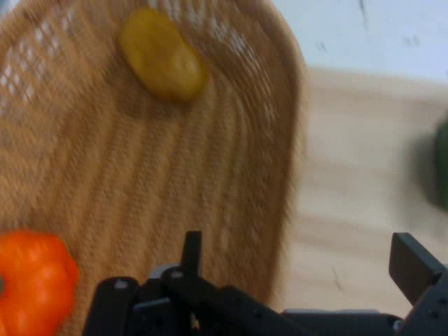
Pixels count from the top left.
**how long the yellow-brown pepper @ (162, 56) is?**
about 3.5 in

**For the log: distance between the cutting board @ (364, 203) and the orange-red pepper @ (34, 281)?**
about 10.2 in

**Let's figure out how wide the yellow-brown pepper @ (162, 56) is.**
about 1.9 in

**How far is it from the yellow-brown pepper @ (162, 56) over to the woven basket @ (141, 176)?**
about 4.1 in

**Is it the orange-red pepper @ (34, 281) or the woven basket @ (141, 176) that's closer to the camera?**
the orange-red pepper

